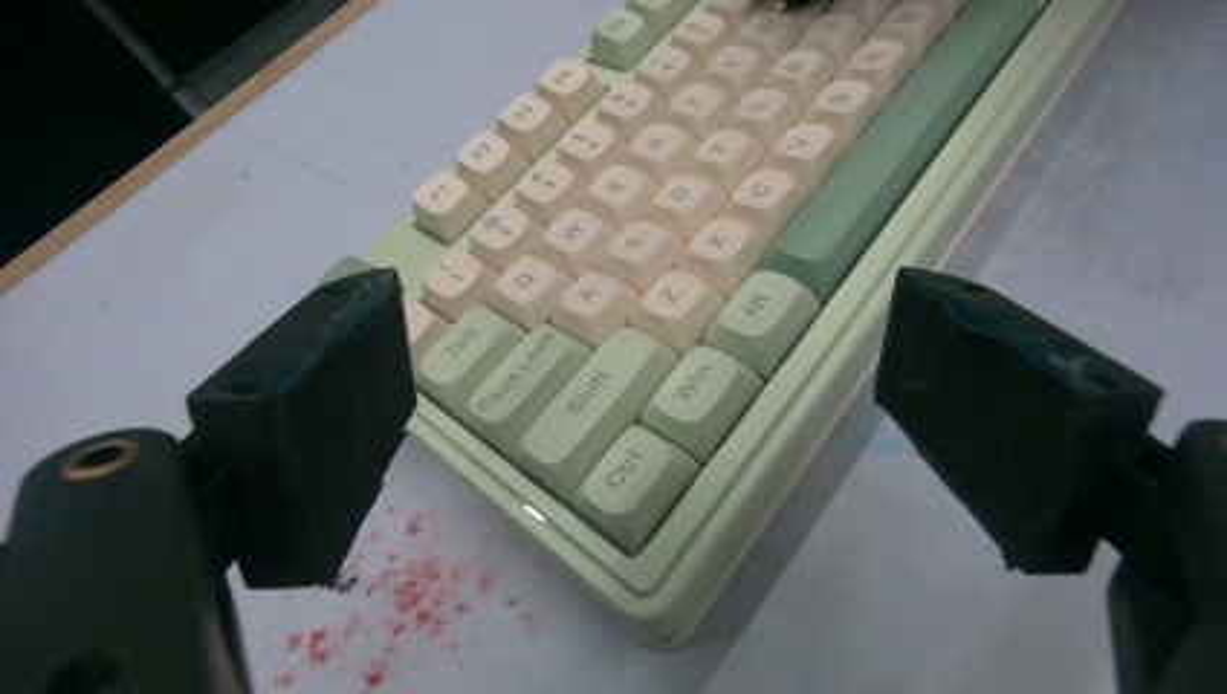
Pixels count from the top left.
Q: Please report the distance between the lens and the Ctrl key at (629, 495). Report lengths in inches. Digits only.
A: 4.8
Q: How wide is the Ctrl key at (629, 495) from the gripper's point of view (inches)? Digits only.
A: 0.7
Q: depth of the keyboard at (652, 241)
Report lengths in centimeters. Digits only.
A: 15.8
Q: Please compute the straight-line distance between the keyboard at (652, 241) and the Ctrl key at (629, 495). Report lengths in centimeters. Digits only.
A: 6.6
